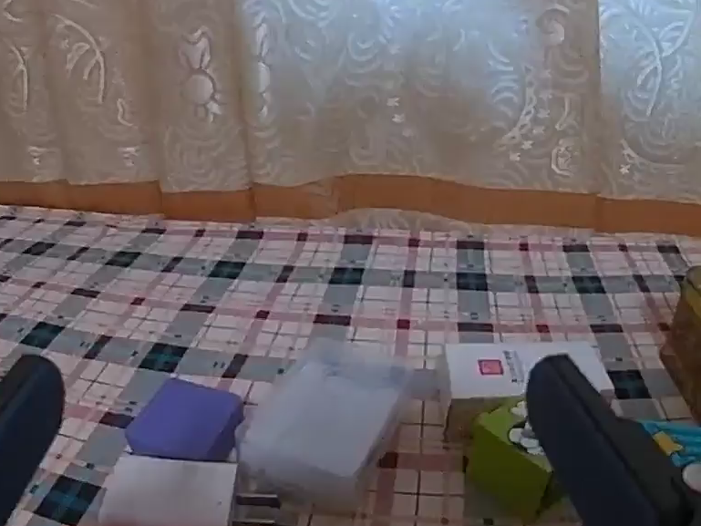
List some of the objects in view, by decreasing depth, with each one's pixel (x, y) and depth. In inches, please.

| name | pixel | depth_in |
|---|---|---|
| white box | [477, 378] | 9.0 |
| purple box | [183, 420] | 8.5 |
| clear plastic container | [315, 438] | 8.3 |
| green box | [522, 480] | 6.9 |

